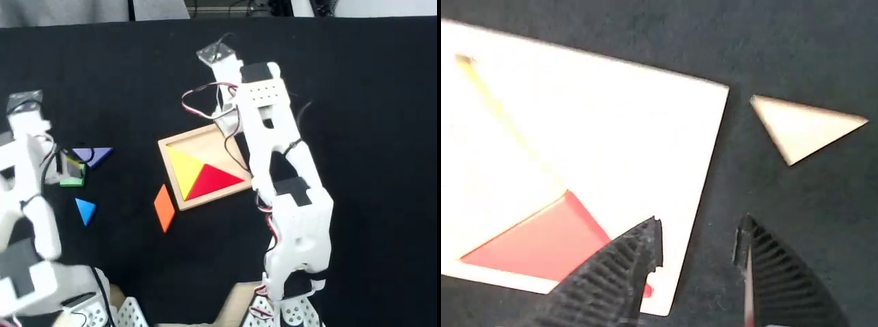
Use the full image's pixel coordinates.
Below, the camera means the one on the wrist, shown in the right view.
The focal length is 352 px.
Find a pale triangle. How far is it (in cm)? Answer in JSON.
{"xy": [806, 124], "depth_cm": 14.7}
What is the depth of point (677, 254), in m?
0.176
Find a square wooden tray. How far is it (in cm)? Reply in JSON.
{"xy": [597, 117], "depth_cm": 15.3}
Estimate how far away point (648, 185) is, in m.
0.163
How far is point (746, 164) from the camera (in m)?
0.161
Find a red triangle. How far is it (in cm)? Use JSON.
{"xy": [541, 245], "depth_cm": 17.3}
